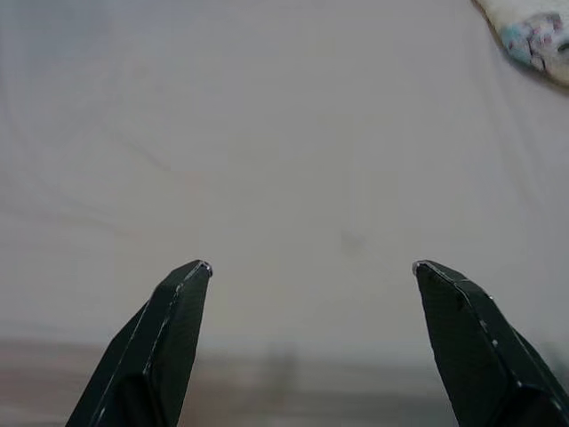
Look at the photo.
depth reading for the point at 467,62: 0.57 m
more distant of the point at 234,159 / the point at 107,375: The point at 234,159
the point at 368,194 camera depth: 0.40 m
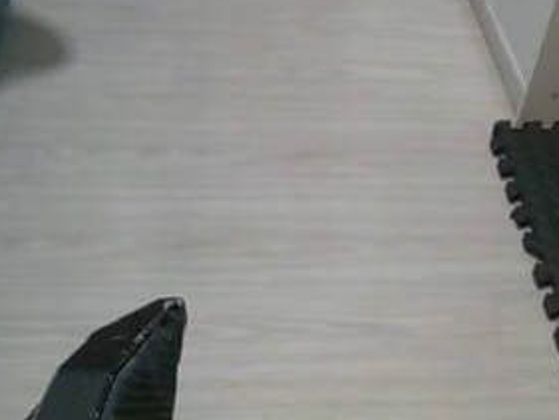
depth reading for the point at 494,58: 1.46 m
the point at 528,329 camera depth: 1.06 m
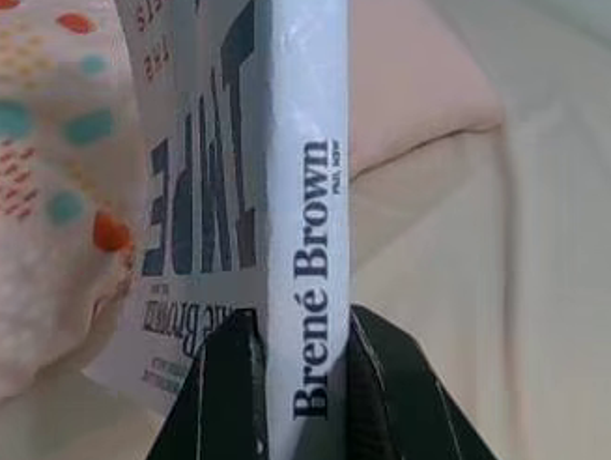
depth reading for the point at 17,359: 0.40 m
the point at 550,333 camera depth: 0.56 m
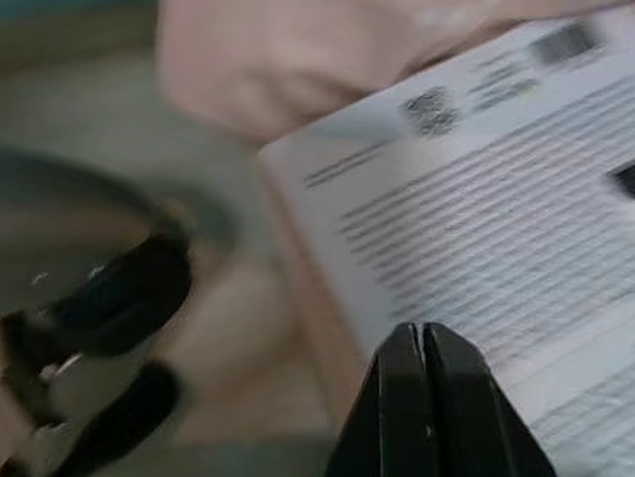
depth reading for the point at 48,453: 0.48 m
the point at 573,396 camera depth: 0.16 m
